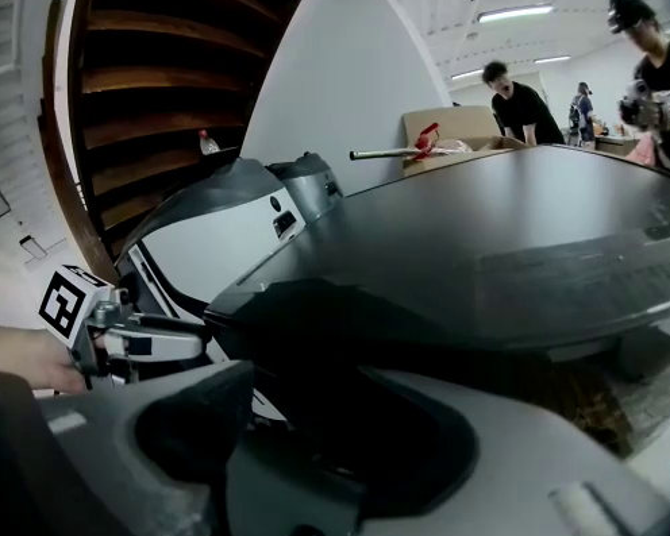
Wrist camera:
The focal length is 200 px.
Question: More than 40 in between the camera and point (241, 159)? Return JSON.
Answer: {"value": false}

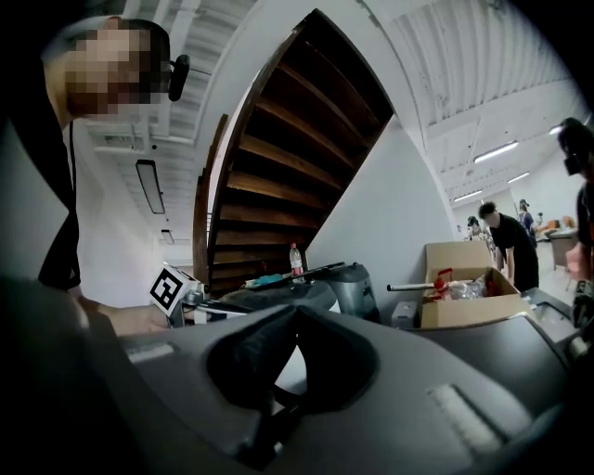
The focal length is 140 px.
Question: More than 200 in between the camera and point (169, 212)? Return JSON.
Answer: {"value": false}

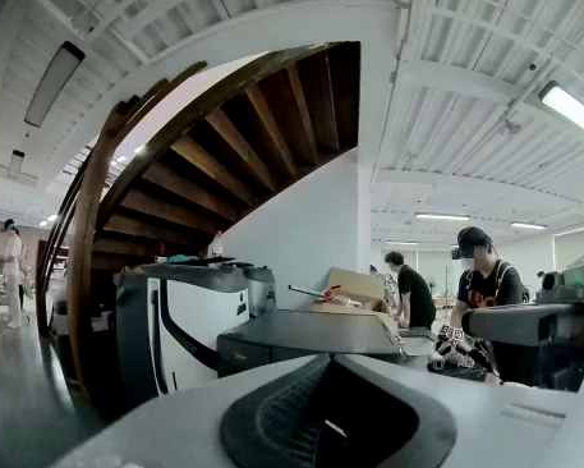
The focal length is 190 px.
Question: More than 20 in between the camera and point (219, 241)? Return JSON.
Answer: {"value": true}

